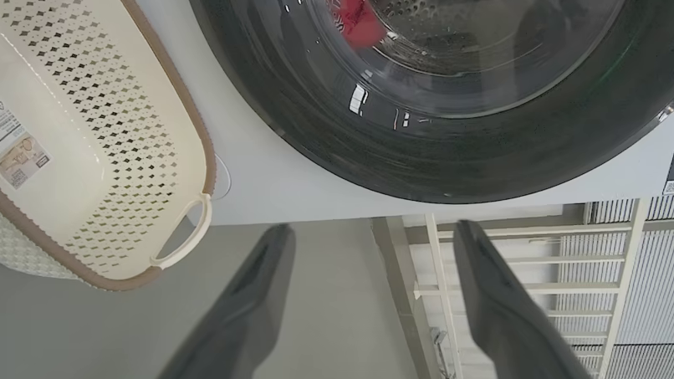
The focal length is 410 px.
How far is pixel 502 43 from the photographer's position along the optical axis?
0.426 m

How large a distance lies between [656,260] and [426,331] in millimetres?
1200

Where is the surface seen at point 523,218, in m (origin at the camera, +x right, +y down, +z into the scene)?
(0.842, 0.135, 1.764)

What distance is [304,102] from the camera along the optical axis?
17.37 inches

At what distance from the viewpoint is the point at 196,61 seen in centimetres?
48.8

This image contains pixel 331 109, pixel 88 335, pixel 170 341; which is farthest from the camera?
pixel 170 341

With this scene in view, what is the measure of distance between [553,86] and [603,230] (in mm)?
1531

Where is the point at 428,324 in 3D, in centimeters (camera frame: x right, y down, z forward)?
(51.9, 76.7, 226.5)

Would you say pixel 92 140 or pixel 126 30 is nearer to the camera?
pixel 126 30

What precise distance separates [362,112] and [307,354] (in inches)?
32.05

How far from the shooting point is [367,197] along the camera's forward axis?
1.836 ft

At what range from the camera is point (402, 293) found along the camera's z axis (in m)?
1.931

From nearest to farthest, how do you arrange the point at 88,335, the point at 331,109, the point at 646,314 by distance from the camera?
the point at 331,109, the point at 88,335, the point at 646,314

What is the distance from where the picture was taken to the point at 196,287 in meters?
0.713

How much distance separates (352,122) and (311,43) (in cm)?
9.2

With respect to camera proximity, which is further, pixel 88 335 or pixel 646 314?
pixel 646 314

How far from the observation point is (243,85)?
1.441 feet

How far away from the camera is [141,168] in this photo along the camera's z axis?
1.851ft

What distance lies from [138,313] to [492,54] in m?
0.575

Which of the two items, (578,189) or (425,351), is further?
(425,351)

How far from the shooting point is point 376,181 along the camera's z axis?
47.5cm

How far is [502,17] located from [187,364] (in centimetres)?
45.5

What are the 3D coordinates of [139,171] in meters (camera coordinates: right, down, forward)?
(-0.255, -0.023, 0.562)
